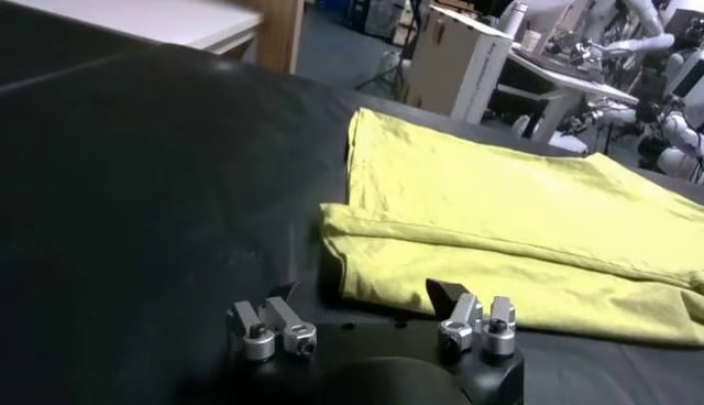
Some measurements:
I want to know how far the spot at pixel x=606, y=240 is from the camera. A rough figure will do. Answer: about 15 in
how far between the spot at pixel x=261, y=348 and the spot at pixel x=606, y=240
A rough figure will do. Answer: about 15 in
What's the range from the camera to the spot at pixel x=261, y=348? A rough figure will do. Answer: about 6 in
I need the depth offset of the spot at pixel x=591, y=120 relative to the spot at pixel x=283, y=68, please. A rough figure will do. Answer: about 37 in
What's the depth of the spot at pixel x=185, y=206 in this frame? A rough figure will do. Answer: about 11 in
Which is farther out, the spot at pixel x=394, y=86 or the spot at pixel x=216, y=58? Answer: the spot at pixel x=394, y=86
